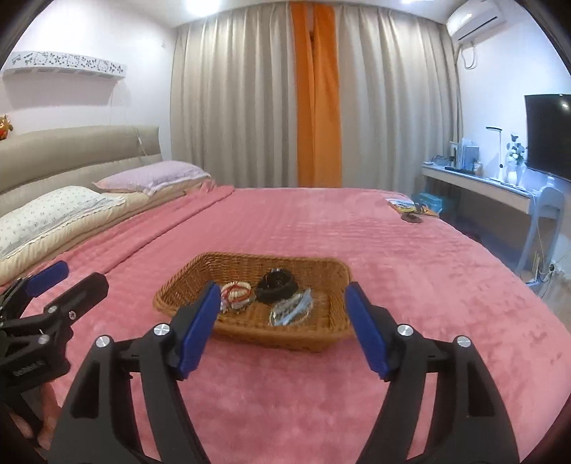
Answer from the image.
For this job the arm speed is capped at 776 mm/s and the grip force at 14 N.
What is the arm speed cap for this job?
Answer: 776 mm/s
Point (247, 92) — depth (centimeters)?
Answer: 179 centimeters.
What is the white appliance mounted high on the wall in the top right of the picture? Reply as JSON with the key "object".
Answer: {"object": "air conditioner"}
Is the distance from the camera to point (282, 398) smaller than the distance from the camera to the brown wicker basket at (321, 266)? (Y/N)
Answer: Y.
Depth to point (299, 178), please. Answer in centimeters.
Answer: 203 centimeters.
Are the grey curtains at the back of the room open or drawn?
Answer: Drawn closed
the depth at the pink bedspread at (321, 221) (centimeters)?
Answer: 77 centimeters.
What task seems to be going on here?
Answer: The gripper seems to be picking up or putting away small items in a container on the bed.
